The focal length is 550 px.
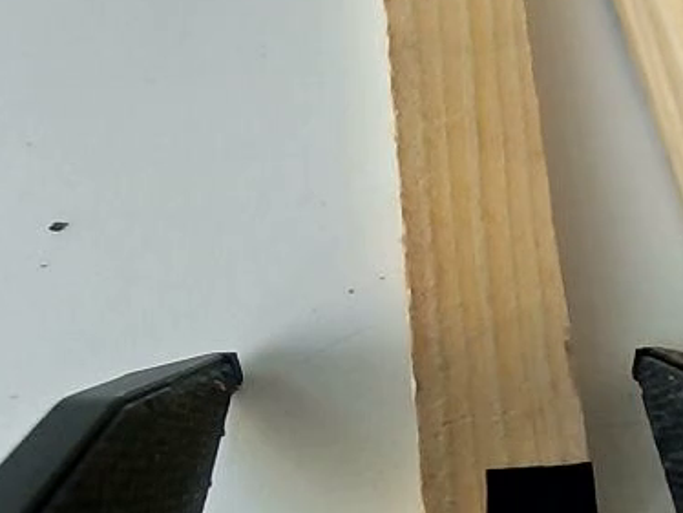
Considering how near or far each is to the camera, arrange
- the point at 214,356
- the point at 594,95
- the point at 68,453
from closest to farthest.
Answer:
the point at 68,453 → the point at 214,356 → the point at 594,95

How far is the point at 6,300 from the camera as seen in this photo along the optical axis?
0.371ft

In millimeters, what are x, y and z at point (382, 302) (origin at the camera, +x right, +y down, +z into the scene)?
(8, 9, 106)

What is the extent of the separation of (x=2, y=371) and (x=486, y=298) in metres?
0.09

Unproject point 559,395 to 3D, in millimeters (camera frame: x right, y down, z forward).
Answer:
(35, 22, 84)

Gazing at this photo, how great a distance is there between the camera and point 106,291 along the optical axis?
0.11 meters

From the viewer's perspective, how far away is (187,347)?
0.11 m

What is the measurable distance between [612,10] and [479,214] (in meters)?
0.07

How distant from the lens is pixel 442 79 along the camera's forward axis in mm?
106

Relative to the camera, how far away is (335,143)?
0.12 meters

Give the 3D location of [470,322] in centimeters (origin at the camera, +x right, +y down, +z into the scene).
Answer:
(2.1, 1.1, 8.9)

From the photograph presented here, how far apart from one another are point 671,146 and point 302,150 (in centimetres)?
7.5

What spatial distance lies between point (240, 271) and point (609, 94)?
86mm

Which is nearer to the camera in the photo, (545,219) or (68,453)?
(68,453)

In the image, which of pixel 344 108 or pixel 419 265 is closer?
pixel 419 265

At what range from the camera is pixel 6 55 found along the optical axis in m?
0.13

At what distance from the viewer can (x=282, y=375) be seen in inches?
4.06

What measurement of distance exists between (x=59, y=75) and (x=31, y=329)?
2.09 inches

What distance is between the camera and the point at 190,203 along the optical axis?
116mm

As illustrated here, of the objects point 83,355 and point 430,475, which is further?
point 83,355

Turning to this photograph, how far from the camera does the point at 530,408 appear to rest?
0.274 ft

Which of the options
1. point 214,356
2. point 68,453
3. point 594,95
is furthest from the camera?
point 594,95

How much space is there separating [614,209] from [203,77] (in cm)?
8.9
